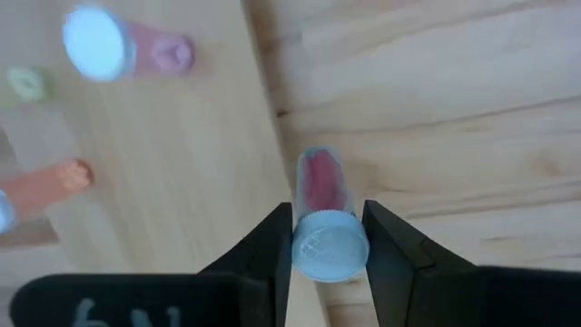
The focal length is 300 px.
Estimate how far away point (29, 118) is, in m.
0.201
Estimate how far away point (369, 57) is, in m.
0.197
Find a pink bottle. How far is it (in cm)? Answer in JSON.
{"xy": [115, 46], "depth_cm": 11.4}
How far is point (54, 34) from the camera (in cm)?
17.8
